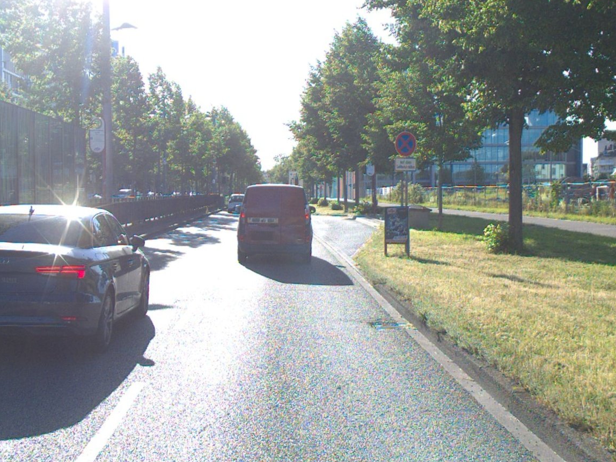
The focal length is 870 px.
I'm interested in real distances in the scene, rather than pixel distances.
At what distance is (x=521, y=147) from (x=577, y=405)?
19106mm

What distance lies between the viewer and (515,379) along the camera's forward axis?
708 centimetres

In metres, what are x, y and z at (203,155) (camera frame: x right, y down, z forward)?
(-7.83, -5.37, 64.65)

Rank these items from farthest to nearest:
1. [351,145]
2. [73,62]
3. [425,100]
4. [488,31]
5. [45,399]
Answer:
[351,145] > [425,100] > [73,62] > [488,31] > [45,399]

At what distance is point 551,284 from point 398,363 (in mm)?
6325

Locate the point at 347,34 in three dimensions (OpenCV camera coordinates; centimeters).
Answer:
(243, -1153, 5298)

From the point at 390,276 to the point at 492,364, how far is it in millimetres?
7171

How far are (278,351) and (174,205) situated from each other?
35.1 metres

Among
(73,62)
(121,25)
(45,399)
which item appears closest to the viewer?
(45,399)

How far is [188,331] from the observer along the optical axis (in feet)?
32.9

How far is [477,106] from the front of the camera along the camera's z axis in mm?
27098

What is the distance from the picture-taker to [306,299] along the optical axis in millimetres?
13256

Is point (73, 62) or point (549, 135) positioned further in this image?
point (73, 62)

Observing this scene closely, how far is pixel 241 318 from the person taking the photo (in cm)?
1114

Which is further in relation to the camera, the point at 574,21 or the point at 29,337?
the point at 574,21

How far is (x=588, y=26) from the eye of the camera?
1542cm

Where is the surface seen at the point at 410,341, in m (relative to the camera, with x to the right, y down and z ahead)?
(1.16, 1.18, 9.84)

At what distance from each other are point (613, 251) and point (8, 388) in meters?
18.9

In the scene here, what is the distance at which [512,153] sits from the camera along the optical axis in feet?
79.8

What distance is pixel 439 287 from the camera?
13038 millimetres

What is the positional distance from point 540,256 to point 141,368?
1556 centimetres

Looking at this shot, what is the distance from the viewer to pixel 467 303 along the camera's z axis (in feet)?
36.4
